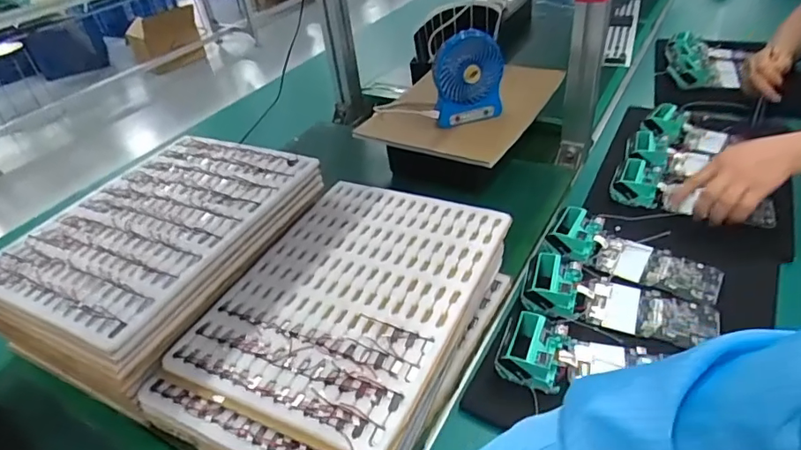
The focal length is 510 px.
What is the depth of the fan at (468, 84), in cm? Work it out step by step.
Edge pixels: (469, 29), (469, 122)
Actual span ~ 14.2 cm
Apparent span = 122 - 29 = 93 px
Distance = focal length * actual span / apparent span = 510 * 14.2 / 93 = 77.9 cm
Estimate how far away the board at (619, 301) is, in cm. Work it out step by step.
Edge pixels: (525, 275), (718, 334)
Actual span ~ 22.4 cm
Apparent span = sqrt((718 - 525)**2 + (334 - 275)**2) = 202 px
Distance = focal length * actual span / apparent span = 510 * 22.4 / 202 = 56.6 cm
